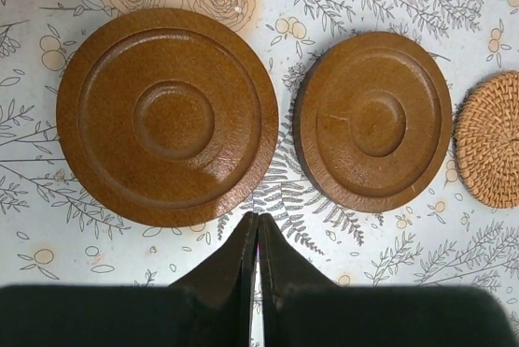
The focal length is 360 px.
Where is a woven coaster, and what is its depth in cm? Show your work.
Location: (507, 126)
Edges: (506, 73), (506, 207)
Span in pixels = 207 - 73 = 134 px
True span ≈ 9.7 cm
Depth = focal length × true span / span in pixels = 360 × 9.7 / 134 = 26.1 cm
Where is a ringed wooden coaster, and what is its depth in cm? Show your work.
Location: (166, 112)
Edges: (57, 117), (277, 117)
Span in pixels = 277 - 57 = 220 px
True span ≈ 10.7 cm
Depth = focal length × true span / span in pixels = 360 × 10.7 / 220 = 17.5 cm
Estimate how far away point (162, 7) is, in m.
0.173
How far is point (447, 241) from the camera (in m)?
0.264
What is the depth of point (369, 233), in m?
0.241
